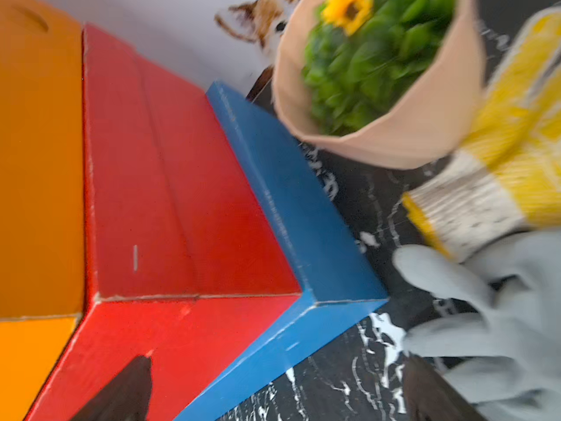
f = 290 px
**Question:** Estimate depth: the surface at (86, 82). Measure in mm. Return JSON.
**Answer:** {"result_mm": 175}

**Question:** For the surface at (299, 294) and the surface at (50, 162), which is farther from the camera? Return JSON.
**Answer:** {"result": "surface at (299, 294)"}

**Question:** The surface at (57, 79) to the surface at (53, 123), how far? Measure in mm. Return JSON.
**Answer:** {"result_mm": 38}

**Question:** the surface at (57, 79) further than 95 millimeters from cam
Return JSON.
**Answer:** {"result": true}

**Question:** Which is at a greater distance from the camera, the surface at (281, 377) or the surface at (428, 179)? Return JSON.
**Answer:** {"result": "surface at (281, 377)"}

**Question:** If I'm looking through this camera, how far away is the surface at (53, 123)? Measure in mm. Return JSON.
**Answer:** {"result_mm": 144}

